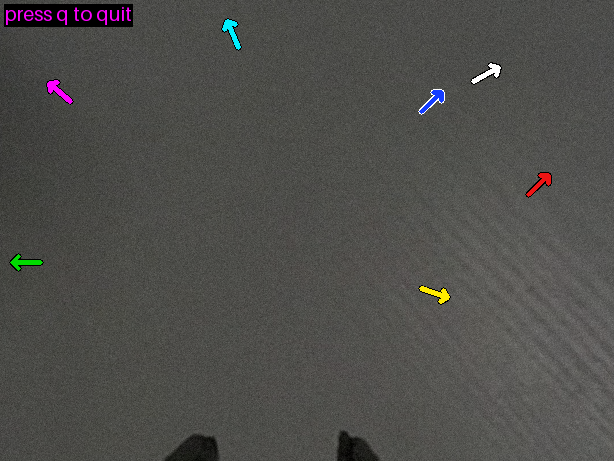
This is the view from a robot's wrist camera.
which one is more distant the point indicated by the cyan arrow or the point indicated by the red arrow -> The point indicated by the cyan arrow.
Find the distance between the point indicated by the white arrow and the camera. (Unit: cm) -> Around 34.3 cm.
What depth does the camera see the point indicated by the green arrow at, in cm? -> Approximately 37.2 cm.
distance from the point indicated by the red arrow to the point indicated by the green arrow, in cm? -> roughly 21.5 cm
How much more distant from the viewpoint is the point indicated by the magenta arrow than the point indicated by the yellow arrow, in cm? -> 7.7 cm more distance.
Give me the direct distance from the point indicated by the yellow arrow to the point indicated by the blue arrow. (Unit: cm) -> I'd say 7.9 cm.
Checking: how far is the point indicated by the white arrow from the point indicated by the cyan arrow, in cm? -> approx 11.3 cm
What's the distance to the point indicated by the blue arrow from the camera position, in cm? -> Estimated at 34.6 cm.
